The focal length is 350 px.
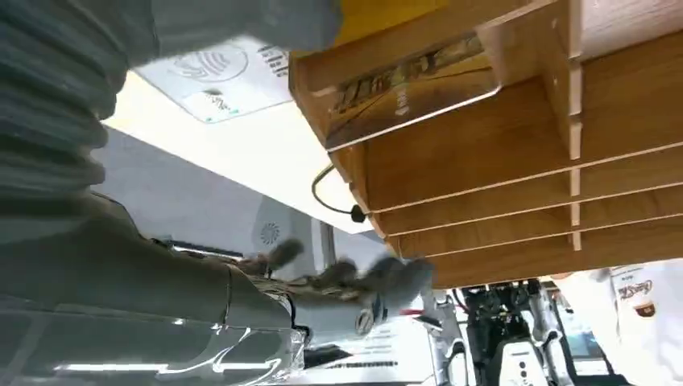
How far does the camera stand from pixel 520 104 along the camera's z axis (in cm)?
17.4

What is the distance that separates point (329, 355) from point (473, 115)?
1.329m

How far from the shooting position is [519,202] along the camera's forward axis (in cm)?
17.9

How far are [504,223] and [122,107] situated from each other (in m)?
0.262

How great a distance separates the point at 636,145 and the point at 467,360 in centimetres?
195.2

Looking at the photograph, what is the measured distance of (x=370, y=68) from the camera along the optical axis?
13.1cm

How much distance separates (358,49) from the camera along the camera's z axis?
5.37 inches

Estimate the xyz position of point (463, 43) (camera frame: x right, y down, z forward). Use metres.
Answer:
(0.041, -0.051, 0.117)

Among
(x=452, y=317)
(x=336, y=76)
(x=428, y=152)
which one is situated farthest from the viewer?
(x=452, y=317)

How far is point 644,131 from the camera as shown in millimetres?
146

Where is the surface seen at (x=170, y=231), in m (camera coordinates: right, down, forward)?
(-1.404, 0.292, 2.837)

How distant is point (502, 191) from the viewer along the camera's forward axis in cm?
18.4

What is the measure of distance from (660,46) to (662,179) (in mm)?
60

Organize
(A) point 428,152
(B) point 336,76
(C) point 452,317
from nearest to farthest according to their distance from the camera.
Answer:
(B) point 336,76 → (A) point 428,152 → (C) point 452,317

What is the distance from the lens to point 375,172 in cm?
19.6

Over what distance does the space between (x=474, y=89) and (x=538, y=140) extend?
0.295 feet

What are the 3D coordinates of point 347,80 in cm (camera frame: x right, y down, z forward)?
(0.2, -4.5, 13.4)

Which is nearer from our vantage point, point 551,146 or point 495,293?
point 551,146

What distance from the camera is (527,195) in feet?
0.586

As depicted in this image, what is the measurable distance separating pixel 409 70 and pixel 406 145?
0.075 m

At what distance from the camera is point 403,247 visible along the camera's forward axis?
225 mm

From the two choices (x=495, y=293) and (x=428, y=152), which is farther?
(x=495, y=293)
